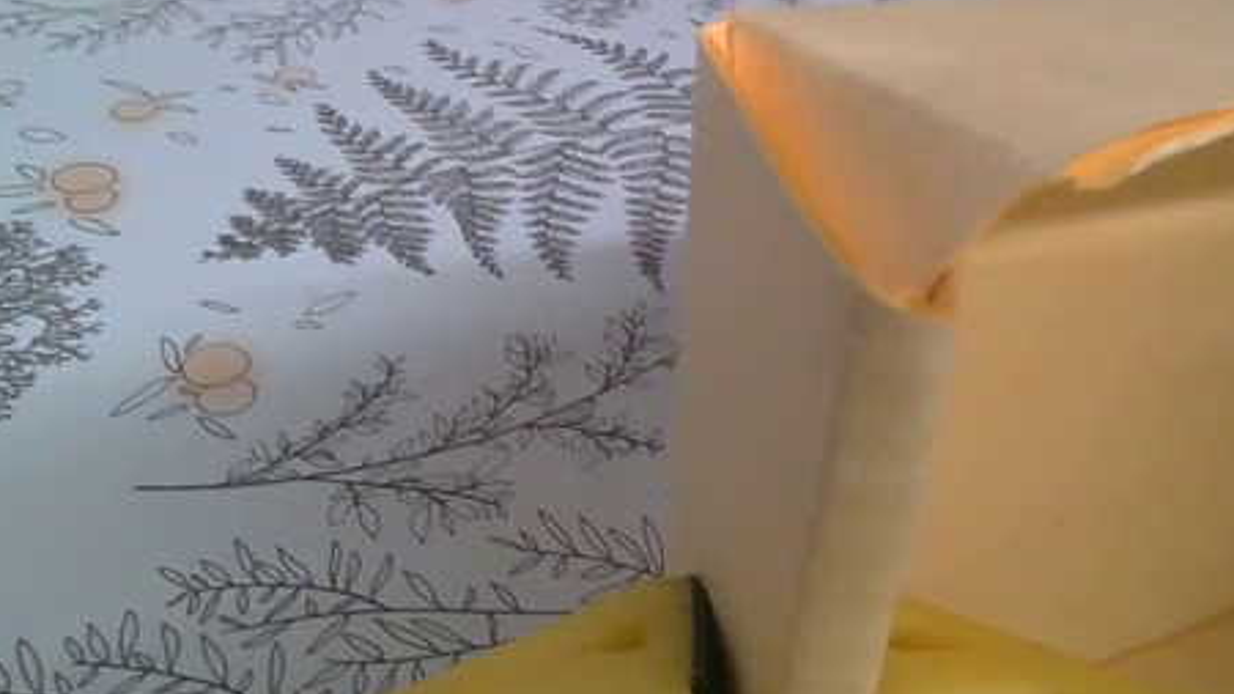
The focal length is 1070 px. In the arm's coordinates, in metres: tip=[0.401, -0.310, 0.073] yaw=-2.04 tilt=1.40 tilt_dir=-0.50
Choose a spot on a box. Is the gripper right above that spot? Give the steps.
Box: at (1229, 379)
Going straight down, the gripper lands at: (764, 634)
Error right in the image ≈ 0.064 m
Error up in the image ≈ 0.048 m
Image right, in the arm's axes = (cos(yaw), sin(yaw)) = (cos(-2.04), sin(-2.04)) = (-0.452, -0.892)
Image up, in the arm's axes = (-sin(yaw), cos(yaw)) = (0.892, -0.452)
Move = error right × image right + error up × image up = 0.064 × (-0.452, -0.892) + 0.048 × (0.892, -0.452) = (0.014, -0.079) m
Goal = tip + move = (0.401, -0.310) + (0.014, -0.079) = (0.415, -0.389) m
Distance to move = √(0.014² + (-0.079)²) = 0.080 m
Lined up (within 0.02 m)? 0.080 ≥ 0.02, so no
